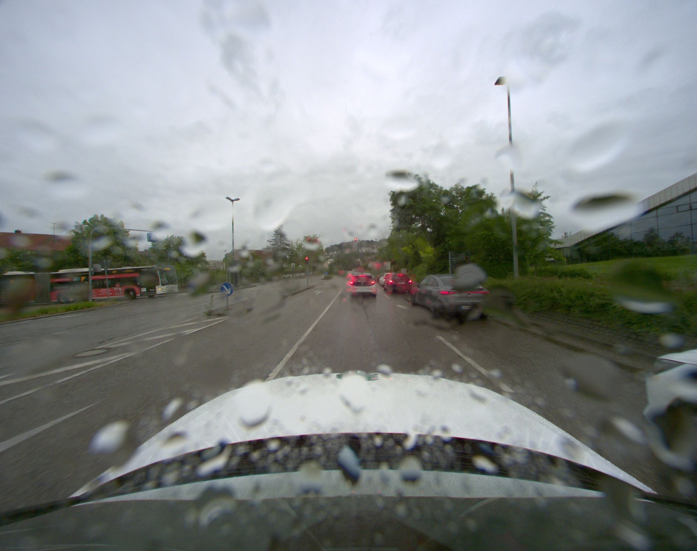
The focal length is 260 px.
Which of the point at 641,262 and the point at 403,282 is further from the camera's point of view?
the point at 641,262

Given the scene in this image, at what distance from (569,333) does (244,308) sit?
10936 millimetres

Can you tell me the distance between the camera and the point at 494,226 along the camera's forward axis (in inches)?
592

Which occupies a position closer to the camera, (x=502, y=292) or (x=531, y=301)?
(x=531, y=301)

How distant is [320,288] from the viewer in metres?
24.8

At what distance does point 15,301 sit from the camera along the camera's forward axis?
2296 cm

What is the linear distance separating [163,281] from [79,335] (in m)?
21.6

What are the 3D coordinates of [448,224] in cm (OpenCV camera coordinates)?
(750, -386, 2057)

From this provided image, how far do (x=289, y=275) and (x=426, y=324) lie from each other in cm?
5756

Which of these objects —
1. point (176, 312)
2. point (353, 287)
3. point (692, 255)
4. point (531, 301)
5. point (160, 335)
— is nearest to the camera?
point (160, 335)

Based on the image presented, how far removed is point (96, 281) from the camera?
24242 mm

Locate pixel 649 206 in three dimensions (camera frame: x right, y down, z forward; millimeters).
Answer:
(50796, -11387, 44813)

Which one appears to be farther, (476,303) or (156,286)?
(156,286)

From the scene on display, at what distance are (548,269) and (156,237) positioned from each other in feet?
132

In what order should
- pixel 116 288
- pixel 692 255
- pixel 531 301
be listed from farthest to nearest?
pixel 692 255, pixel 116 288, pixel 531 301

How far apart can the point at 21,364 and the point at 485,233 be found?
1626 centimetres

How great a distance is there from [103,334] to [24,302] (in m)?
27.3

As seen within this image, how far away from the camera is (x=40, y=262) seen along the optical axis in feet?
117

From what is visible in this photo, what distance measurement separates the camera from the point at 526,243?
527 inches

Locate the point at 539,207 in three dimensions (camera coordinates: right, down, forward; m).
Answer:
(19.54, -6.84, 27.34)

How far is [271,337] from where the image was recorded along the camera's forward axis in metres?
6.44

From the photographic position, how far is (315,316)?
940 cm

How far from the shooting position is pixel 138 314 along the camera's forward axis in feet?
37.4
